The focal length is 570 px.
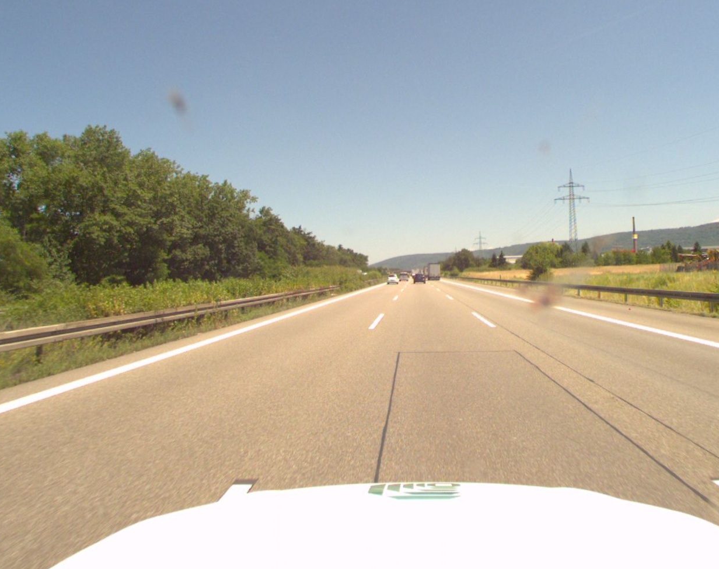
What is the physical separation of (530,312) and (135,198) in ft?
184

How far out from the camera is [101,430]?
19.6 ft

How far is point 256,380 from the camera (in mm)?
8424

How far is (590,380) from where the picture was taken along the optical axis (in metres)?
7.64

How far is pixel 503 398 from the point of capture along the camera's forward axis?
680cm

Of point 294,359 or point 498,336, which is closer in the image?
point 294,359

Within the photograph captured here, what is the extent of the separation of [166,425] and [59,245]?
60.7 meters

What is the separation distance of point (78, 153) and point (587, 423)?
82074 millimetres

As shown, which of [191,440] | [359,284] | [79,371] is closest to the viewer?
[191,440]

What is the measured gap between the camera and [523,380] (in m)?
7.75

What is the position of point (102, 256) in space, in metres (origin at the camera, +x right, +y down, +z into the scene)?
(-25.04, -2.80, 58.16)

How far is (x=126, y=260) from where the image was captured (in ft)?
216

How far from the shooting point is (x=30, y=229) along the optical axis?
60.9 meters

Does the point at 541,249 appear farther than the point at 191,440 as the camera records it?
Yes

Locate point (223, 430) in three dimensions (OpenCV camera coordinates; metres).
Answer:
(-1.31, 1.42, 5.75)

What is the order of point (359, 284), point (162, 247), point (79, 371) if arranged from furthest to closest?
1. point (162, 247)
2. point (359, 284)
3. point (79, 371)

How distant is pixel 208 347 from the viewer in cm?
1254

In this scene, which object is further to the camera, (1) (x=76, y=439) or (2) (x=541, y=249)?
(2) (x=541, y=249)

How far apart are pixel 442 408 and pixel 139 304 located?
996cm

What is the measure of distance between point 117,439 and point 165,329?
33.5 feet

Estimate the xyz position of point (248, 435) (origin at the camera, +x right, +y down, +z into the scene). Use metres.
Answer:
(-1.04, 1.43, 5.61)

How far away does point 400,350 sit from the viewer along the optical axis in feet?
37.3

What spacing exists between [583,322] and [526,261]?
47126 mm
